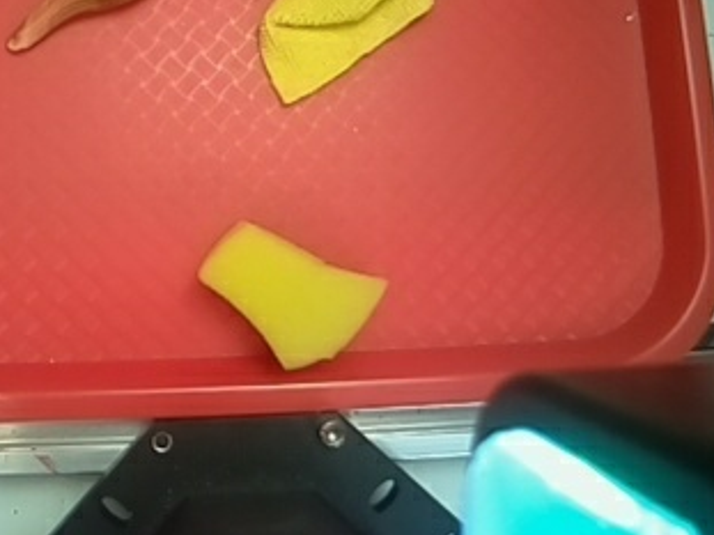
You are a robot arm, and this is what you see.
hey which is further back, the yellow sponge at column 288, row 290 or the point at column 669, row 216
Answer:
The point at column 669, row 216.
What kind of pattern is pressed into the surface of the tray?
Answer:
A woven, basket-like crosshatch
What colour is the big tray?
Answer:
Red
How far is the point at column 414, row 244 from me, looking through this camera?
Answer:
About 11.4 inches.
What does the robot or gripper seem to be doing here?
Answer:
It seems to be handling or getting ready to pick up small objects on a tray.
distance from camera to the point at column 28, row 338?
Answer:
About 10.3 inches.
